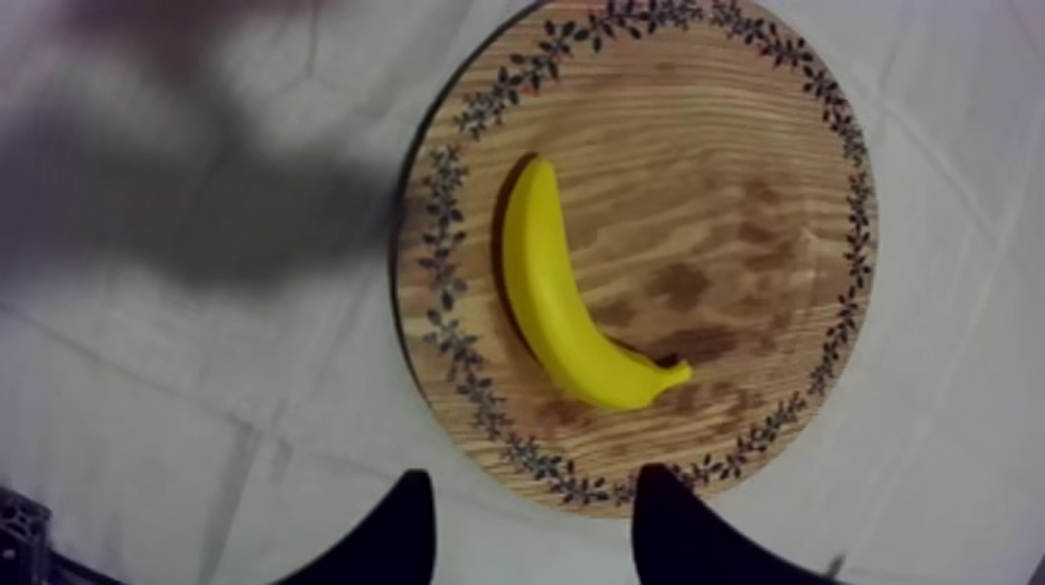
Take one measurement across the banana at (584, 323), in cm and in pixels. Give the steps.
Real size: about 14.0 cm
Edge pixels: (499, 198), (642, 407)
Apparent size = sqrt((642 - 499)^2 + (407 - 198)^2) = 253 px
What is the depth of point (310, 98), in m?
0.279
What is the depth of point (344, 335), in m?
0.307
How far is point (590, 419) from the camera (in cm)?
34.8
